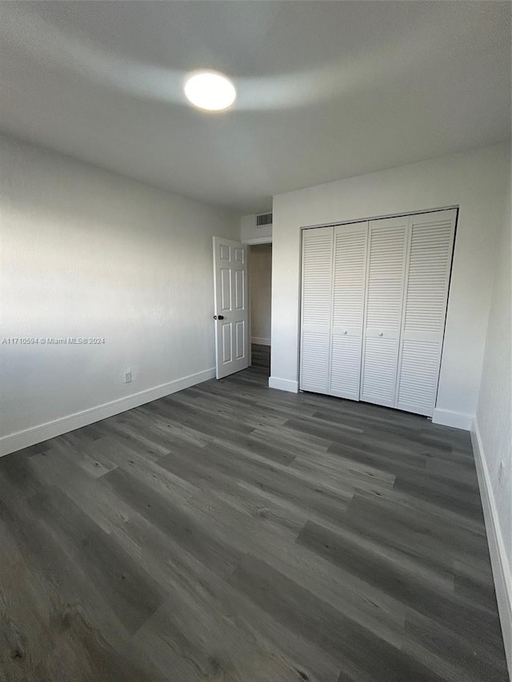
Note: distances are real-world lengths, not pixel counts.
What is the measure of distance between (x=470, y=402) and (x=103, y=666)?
3105 mm

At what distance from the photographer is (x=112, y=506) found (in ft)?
5.78

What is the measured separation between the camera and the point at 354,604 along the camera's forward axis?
3.99ft

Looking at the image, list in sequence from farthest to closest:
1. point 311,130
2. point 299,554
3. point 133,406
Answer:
point 133,406 > point 311,130 > point 299,554

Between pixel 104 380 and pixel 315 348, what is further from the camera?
pixel 315 348

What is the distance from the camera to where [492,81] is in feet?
5.24

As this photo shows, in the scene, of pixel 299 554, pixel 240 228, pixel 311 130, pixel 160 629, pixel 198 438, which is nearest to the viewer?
pixel 160 629

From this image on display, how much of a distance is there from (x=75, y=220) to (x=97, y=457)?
2120 millimetres

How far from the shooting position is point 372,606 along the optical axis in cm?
121

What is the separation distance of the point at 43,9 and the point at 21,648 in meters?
2.59

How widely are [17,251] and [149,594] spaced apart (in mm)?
2555

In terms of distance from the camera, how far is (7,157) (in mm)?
2174

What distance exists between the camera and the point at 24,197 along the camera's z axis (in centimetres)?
227

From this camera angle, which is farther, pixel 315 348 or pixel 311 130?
pixel 315 348

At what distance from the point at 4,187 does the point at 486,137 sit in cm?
375

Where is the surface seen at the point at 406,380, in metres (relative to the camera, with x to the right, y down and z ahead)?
(1.59, 0.41, 2.97)

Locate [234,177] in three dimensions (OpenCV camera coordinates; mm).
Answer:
(-221, -1709, 2938)

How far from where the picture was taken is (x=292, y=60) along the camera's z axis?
4.83 feet

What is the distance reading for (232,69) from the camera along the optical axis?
1525mm

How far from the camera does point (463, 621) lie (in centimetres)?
115

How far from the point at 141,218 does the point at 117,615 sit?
3257 mm

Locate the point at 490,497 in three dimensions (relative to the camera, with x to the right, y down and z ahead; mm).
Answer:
(1365, 912, 1639)

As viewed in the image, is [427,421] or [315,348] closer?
[427,421]
